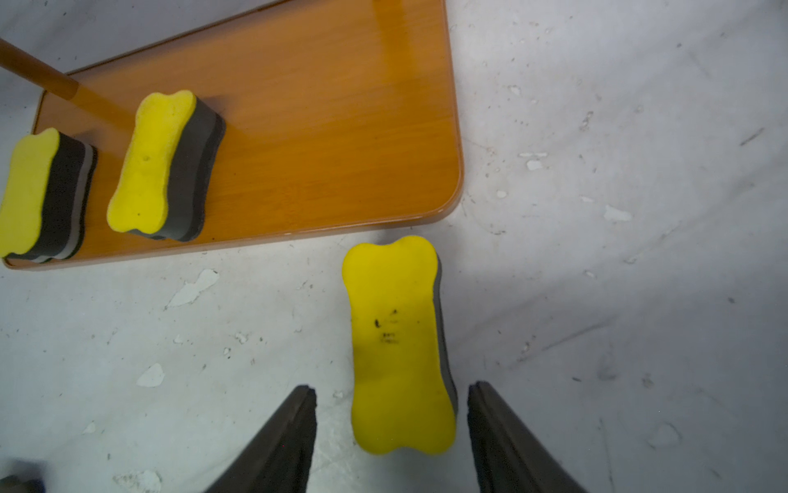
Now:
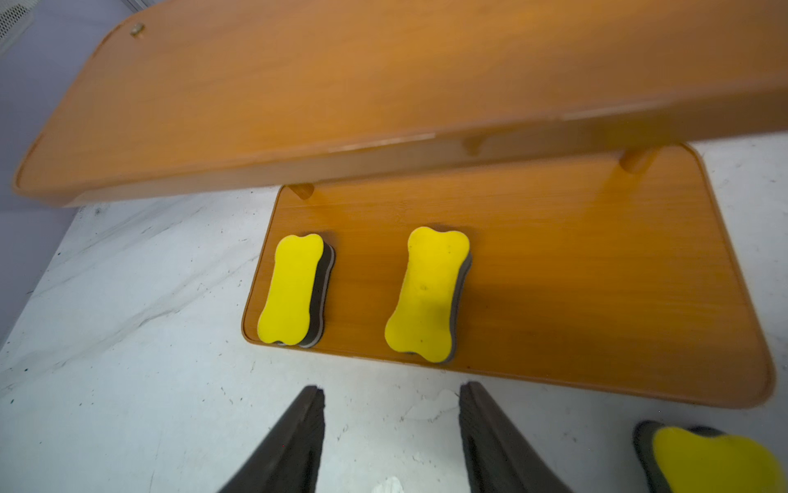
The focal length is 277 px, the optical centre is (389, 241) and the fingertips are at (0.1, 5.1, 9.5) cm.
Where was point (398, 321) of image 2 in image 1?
[119, 199]
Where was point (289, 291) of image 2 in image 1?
[21, 197]
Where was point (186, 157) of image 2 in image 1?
out of view
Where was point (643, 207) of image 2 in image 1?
[385, 35]
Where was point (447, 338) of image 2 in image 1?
[162, 205]
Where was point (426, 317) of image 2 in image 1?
[145, 188]
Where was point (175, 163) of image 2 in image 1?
out of view
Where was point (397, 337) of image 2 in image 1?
[117, 217]
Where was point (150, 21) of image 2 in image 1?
out of view
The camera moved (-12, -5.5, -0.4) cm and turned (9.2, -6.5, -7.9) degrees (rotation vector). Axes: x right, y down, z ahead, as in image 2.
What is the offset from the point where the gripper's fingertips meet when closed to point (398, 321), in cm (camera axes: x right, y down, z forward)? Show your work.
Match in image 1: (119, 199)
Lens distortion: small
Corrected for the turn = (119, 199) rotated by (-9.2, 6.5, 7.9) degrees = (183, 215)
Shift in x = 183 - 398 = -215 px
Pixels from centre = 183 - 389 = -206 px
Depth = (focal length × move right - pixels from centre × move ahead) / shift = (277 × (-12) - (-206) × (-0.4)) / (-215) = (-3324 - 82.4) / (-215) = -3406.4 / (-215) = 15.8 cm
Right of the camera ≈ 0.5 cm
Down from the camera ≈ 4.2 cm
From the fingertips = (right, down, depth) - fingertips = (0.5, 4.2, 15.8) - (0.1, 5.1, 9.5) = (0.4, -0.9, 6.3) cm
Is that point where the fingertips would close? no
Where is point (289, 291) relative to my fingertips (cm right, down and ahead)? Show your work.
Match in image 1: (21, 197)
Lens distortion: small
Corrected for the turn = (21, 197) rotated by (-9.2, 6.5, 7.9) degrees = (109, 204)
Shift in x = 109 - 289 = -180 px
Pixels from centre = 109 - 389 = -280 px
Depth = (focal length × move right - pixels from centre × move ahead) / shift = (277 × (-12) - (-280) × (-0.4)) / (-180) = (-3324 - 112) / (-180) = -3436 / (-180) = 19.1 cm
Right of the camera ≈ -6.9 cm
Down from the camera ≈ 3.2 cm
From the fingertips = (right, down, depth) - fingertips = (-6.9, 3.2, 19.1) - (0.1, 5.1, 9.5) = (-7.0, -1.9, 9.6) cm
Is that point where the fingertips would close? no
